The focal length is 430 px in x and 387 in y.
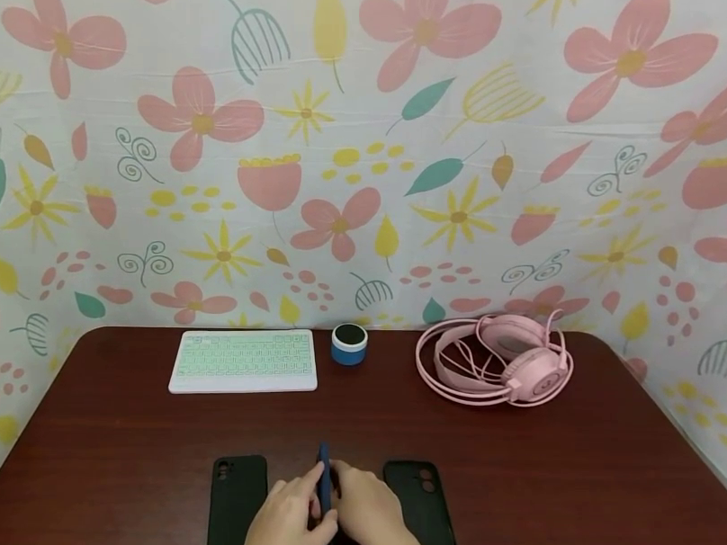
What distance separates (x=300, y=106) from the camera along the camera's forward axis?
0.501m

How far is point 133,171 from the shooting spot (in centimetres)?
53.8

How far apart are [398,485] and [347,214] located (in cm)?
42.6

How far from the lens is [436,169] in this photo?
59.8 cm

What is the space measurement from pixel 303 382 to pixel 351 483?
23.5 centimetres

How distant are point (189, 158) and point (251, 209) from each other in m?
0.115

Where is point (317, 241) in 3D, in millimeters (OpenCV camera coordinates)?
(-73, -54, 662)

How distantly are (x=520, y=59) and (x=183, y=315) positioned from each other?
681 millimetres

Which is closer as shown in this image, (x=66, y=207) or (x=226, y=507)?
(x=226, y=507)

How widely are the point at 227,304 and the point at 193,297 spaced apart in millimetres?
63

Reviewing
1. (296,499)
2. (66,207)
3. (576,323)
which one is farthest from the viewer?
(576,323)

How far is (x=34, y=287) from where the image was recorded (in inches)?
23.26

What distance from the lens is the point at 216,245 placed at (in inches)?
25.28

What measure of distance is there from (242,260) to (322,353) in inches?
10.10

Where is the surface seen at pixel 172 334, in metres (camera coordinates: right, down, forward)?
(-0.372, 0.135, 0.789)

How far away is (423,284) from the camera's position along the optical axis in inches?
29.97

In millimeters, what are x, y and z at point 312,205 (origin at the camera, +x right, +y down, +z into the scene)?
(-75, -108, 611)

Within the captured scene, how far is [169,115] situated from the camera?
48.5 centimetres

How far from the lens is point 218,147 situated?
20.84 inches

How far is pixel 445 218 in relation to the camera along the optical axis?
65.3cm

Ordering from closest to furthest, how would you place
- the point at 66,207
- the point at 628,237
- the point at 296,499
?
the point at 296,499, the point at 66,207, the point at 628,237

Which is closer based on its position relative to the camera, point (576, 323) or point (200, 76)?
point (200, 76)
